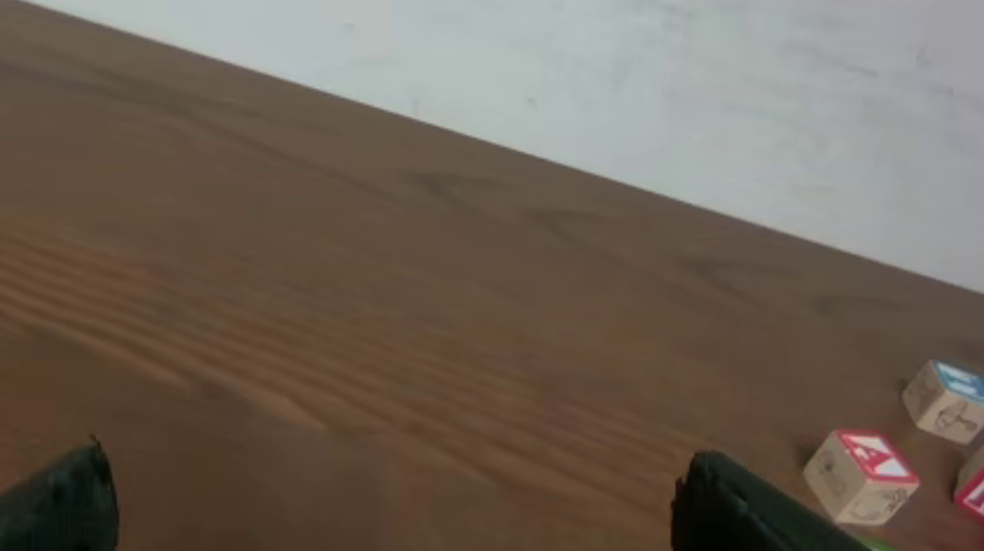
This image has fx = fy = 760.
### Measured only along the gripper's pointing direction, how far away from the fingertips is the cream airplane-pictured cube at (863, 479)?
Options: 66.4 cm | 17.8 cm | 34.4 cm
17.8 cm

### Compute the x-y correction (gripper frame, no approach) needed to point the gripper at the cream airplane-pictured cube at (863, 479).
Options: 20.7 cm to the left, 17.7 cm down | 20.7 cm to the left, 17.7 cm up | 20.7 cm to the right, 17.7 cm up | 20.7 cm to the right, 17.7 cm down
20.7 cm to the right, 17.7 cm down

